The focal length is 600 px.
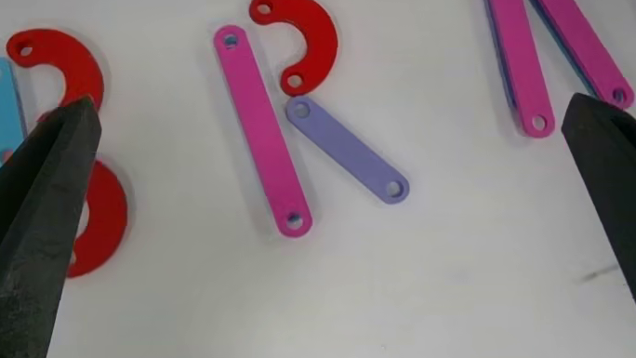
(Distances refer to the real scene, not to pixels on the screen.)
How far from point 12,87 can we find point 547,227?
32.0 centimetres

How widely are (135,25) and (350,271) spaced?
0.196m

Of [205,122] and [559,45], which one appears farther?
[559,45]

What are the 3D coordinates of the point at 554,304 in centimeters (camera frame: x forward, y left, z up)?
(35.3, -13.5, -7.1)

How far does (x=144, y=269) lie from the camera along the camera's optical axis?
332 mm

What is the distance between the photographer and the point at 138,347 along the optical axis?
32.4 centimetres

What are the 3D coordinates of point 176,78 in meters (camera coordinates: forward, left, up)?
(0.354, 0.085, 0.061)

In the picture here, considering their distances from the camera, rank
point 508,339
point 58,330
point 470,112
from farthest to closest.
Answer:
1. point 470,112
2. point 508,339
3. point 58,330

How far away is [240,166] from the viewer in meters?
0.348

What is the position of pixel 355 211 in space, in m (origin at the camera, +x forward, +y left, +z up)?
(0.351, -0.021, -0.018)

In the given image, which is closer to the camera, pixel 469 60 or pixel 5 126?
pixel 5 126

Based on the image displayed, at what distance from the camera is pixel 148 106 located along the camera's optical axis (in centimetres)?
34.9

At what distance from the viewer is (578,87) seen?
14.99 inches

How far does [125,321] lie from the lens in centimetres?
32.6

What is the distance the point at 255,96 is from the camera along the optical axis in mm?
346

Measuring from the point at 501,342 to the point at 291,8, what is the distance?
23.1 centimetres

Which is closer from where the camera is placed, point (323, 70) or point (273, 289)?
point (273, 289)

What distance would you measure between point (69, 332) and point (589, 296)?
0.960ft

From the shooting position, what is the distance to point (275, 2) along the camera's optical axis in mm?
366

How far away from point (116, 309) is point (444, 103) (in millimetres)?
225

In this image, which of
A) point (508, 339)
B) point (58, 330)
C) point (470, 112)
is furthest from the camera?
point (470, 112)

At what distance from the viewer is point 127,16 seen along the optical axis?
35.8 centimetres
